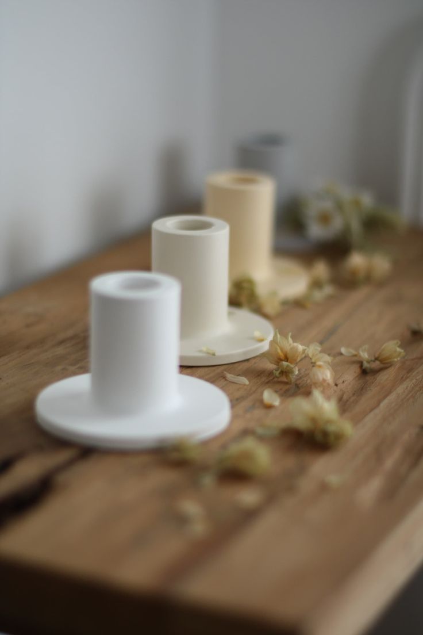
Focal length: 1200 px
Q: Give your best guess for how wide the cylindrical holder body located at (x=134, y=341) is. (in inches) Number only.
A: 1.5
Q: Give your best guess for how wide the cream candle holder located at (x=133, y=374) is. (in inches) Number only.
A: 3.2
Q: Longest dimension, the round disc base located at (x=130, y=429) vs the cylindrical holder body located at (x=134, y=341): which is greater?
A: round disc base
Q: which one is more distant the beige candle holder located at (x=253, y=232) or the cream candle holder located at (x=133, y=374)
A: beige candle holder
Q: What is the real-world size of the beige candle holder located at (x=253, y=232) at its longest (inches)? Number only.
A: 3.5
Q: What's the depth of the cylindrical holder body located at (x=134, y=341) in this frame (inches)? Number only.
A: 20.8
